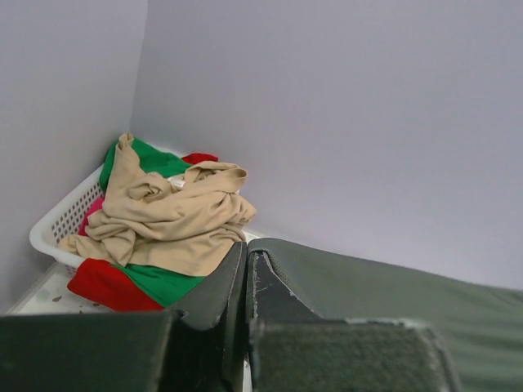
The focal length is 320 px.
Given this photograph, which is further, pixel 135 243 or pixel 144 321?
pixel 135 243

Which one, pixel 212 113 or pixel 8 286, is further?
pixel 212 113

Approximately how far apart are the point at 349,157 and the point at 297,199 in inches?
6.05

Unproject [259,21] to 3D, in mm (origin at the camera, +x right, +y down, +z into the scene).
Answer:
(-13, -309, 549)

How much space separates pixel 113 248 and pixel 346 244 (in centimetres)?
53.0

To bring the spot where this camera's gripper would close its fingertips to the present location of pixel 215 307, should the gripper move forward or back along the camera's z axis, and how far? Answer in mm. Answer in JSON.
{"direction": "back", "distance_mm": 70}

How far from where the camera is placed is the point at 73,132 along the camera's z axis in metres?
0.496

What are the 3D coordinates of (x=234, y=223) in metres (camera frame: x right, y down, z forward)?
(-0.055, 0.041, 0.536)

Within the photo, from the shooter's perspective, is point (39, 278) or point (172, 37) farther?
point (172, 37)

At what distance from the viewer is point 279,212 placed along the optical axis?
0.765 metres

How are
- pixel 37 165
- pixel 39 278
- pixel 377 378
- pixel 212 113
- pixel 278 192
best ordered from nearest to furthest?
1. pixel 377 378
2. pixel 37 165
3. pixel 39 278
4. pixel 212 113
5. pixel 278 192

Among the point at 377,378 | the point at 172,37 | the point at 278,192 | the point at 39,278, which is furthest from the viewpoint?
the point at 278,192

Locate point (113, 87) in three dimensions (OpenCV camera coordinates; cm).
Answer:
(-27.3, -19.9, 56.2)

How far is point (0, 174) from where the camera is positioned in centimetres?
38.2

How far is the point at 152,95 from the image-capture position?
65.4 cm

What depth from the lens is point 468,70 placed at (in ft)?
1.775

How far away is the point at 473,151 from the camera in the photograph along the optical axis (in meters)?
0.618

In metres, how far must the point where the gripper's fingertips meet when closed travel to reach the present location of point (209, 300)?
0.064

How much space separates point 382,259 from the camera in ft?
2.611

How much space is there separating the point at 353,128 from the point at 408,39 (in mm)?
174

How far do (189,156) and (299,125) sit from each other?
24.8 centimetres

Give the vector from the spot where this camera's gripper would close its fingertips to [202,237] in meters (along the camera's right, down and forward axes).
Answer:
(-0.091, 0.035, 0.341)

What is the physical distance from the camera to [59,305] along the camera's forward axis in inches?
19.38

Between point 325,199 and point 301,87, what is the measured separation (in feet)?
0.840

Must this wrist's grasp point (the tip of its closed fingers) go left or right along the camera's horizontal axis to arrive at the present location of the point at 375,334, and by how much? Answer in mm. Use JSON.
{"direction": "right", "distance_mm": 19}

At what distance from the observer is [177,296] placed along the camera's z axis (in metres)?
0.453

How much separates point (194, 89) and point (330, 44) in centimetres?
27.5
